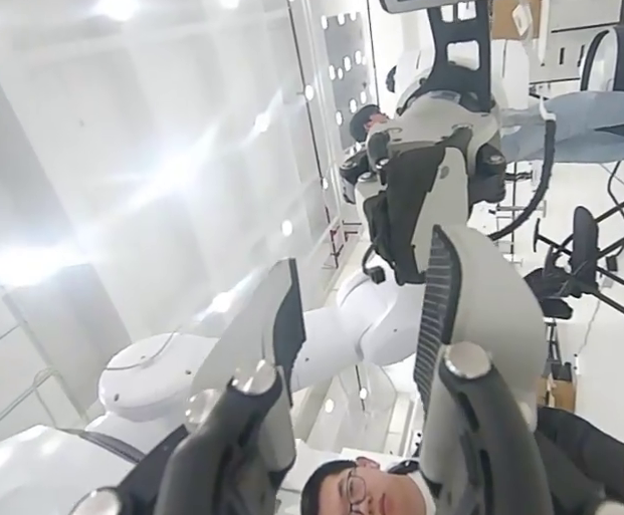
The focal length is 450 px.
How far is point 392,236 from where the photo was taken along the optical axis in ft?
0.581

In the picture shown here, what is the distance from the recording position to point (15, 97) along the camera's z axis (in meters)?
3.324

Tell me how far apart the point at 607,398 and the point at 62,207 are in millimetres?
4351

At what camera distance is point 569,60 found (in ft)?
10.283

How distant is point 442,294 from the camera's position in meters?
0.097

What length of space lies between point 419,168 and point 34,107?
3.949m

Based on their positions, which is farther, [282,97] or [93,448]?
[282,97]

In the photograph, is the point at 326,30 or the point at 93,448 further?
the point at 326,30

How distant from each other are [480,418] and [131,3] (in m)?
4.860

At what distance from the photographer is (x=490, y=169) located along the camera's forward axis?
0.207 meters

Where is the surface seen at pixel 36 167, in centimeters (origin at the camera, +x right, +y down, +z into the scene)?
(-195.7, -65.0, 345.2)

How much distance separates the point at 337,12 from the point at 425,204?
7065 millimetres

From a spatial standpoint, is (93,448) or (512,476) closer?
(512,476)

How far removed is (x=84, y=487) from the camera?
34.8 cm

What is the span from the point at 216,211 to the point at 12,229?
185.1 cm

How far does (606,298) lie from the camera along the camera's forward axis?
7.698 feet

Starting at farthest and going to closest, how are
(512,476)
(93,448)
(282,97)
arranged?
(282,97)
(93,448)
(512,476)

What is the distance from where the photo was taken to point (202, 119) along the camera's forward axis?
471.3cm

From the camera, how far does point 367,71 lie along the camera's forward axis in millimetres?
6424

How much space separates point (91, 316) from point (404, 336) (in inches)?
159.54

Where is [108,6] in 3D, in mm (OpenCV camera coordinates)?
(-1668, -2094, 3939)

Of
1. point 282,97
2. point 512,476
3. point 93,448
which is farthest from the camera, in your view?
point 282,97

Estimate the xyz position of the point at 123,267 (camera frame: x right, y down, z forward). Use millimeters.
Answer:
(-1574, 90, 3980)
